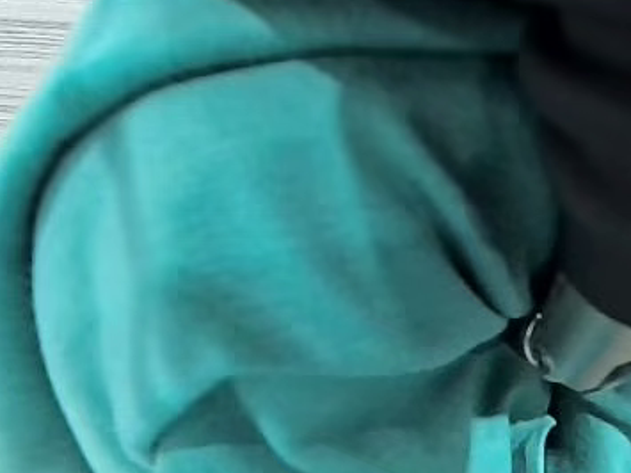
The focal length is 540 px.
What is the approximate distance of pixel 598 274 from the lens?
2.67 inches

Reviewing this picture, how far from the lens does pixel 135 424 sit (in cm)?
8.3

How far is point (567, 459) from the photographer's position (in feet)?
0.345

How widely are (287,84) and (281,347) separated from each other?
3.5cm

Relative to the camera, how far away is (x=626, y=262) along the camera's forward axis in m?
0.063

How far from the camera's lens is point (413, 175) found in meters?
0.071

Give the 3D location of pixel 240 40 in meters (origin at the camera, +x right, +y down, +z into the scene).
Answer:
(-0.009, -0.024, 0.075)

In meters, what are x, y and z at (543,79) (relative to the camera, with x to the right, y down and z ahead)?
(0.025, -0.018, 0.059)

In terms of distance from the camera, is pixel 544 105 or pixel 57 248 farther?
pixel 57 248

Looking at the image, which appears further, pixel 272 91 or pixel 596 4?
pixel 272 91

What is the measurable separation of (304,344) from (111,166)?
0.113ft

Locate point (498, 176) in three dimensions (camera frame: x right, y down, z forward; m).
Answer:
(0.025, -0.008, 0.071)

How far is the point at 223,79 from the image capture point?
0.253 feet

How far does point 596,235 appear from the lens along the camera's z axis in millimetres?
64

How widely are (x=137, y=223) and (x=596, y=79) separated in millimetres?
59

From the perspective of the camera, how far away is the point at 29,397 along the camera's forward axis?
0.097m

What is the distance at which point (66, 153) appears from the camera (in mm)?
84

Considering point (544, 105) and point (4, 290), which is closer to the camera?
point (544, 105)

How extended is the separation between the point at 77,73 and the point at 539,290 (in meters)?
0.070
